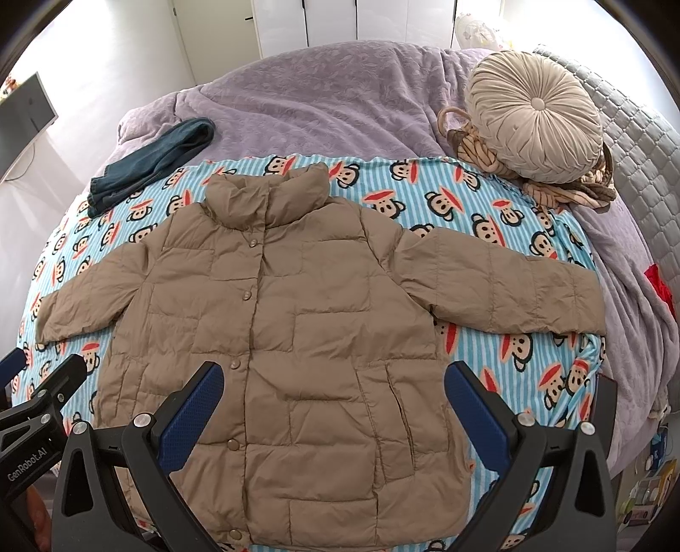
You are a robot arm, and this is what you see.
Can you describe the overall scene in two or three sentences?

A brown quilted coat is spread out on a bed, on top of a bright cartoon-print cloth and a fluffy purple-grey blanket. A round pleated cushion and a folded dark cloth lie nearby. Black robot grippers with blue pads reach in from the bottom of the view.

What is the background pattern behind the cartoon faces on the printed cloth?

Blue and white stripes

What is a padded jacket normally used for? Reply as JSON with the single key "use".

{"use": "keeping the wearer warm in cold weather"}

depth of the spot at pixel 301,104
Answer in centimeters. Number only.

67.0

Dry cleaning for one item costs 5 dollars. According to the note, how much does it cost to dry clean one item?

It costs 5 dollars to dry clean one item.

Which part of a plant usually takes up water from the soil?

The roots

